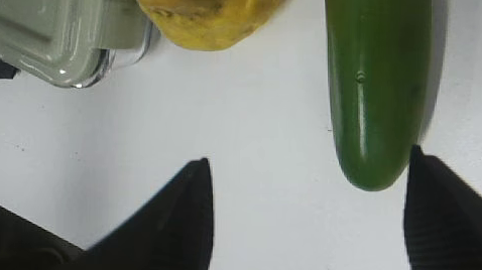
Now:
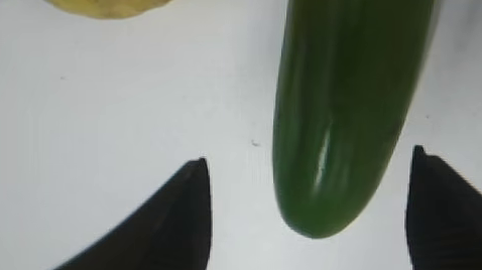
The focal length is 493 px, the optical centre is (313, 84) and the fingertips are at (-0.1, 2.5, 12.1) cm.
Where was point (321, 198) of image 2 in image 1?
[368, 157]
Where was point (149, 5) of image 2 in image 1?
[237, 35]
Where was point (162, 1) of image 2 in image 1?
[246, 31]
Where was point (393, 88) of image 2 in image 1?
[406, 59]
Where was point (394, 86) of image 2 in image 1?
[406, 57]
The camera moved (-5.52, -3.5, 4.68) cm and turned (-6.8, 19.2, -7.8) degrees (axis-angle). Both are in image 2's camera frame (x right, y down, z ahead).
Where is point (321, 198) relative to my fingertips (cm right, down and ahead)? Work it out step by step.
In image 1: (368, 157)
Lens distortion: small
With the camera's turn undone = (368, 157) rotated by (6.8, -19.2, 7.8) degrees = (195, 94)
Shift in x = 195 − 321 = -126 px
Pixels from centre = 195 − 313 = -118 px
Depth = (focal length × move right − pixels from centre × move ahead) ÷ shift = (493 × (-5.52) − (-118) × 4.68) ÷ (-126) = (-2721.36 − (-552.24)) ÷ (-126) = -2169.12 ÷ (-126) = 17.2 cm
Right of the camera = (x − centre x) × depth ÷ focal length = (321 − 313) × 17.2 ÷ 493 = 0.3 cm
Down from the camera = (y − centre y) × depth ÷ focal length = (198 − 84) × 17.2 ÷ 493 = 4.0 cm
Offset = (right, down, depth) − fingertips = (0.3, 4.0, 17.2) − (-0.1, 2.5, 12.1) = (0.4, 1.5, 5.1) cm
Would closing now pinch that exact spot? no
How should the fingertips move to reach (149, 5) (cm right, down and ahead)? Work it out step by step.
In image 1: (237, 35)
Lens distortion: small
With the camera's turn undone = (237, 35) rotated by (6.8, -19.2, 7.8) degrees = (61, -59)
Shift in x = 61 − 149 = -88 px
Pixels from centre = 61 − 313 = -252 px
Depth = (focal length × move right − pixels from centre × move ahead) ÷ shift = (493 × (-5.52) − (-252) × 4.68) ÷ (-88) = (-2721.36 − (-1179.36)) ÷ (-88) = -1542 ÷ (-88) = 17.5 cm
Right of the camera = (x − centre x) × depth ÷ focal length = (149 − 313) × 17.5 ÷ 493 = -5.8 cm
Down from the camera = (y − centre y) × depth ÷ focal length = (5 − 84) × 17.5 ÷ 493 = -2.8 cm
Offset = (right, down, depth) − fingertips = (-5.8, -2.8, 17.5) − (-0.1, 2.5, 12.1) = (-5.7, -5.3, 5.4) cm
Would closing now pinch that exact spot? no
